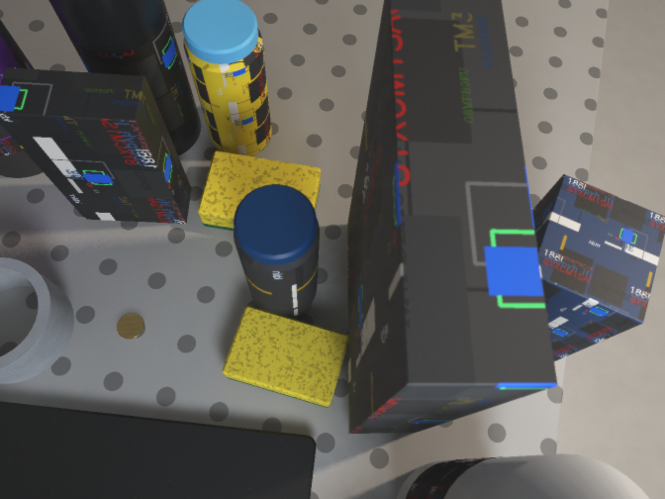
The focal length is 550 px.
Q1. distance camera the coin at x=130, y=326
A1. It's 0.486 metres away.

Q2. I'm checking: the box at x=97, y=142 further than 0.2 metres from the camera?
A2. yes

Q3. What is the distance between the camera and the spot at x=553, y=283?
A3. Maybe 0.319 metres.

